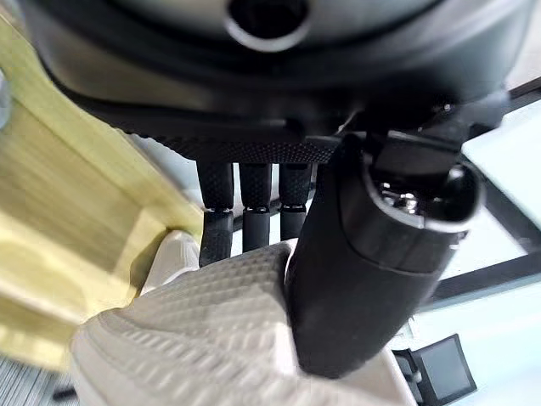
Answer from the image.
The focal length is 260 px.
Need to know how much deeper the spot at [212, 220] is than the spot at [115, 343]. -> 6.8 cm
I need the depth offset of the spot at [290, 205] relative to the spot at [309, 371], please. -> 7.2 cm
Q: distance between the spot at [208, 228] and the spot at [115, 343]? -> 7.4 cm
